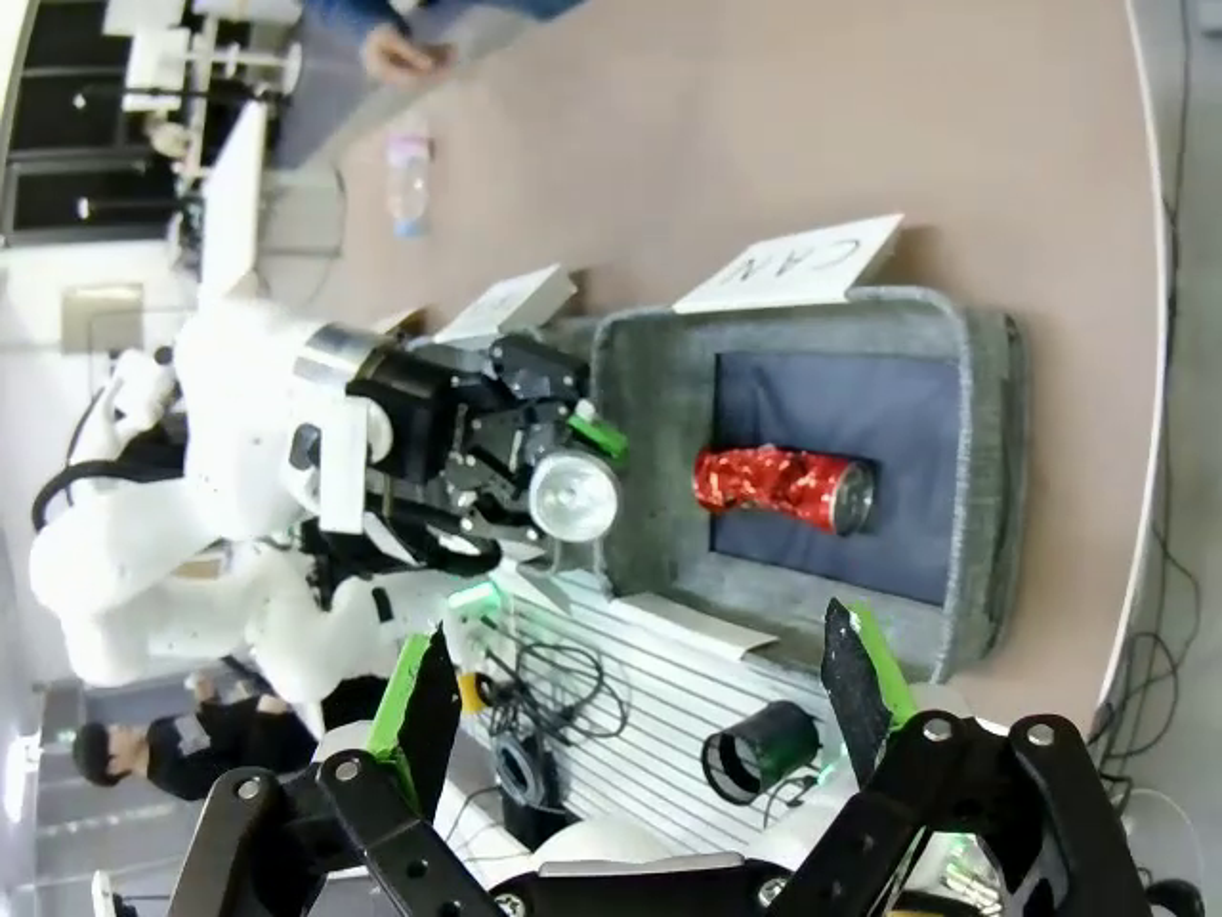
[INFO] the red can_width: 4.2cm
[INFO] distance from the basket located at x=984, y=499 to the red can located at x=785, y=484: 15.2cm
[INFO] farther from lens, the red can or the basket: The red can
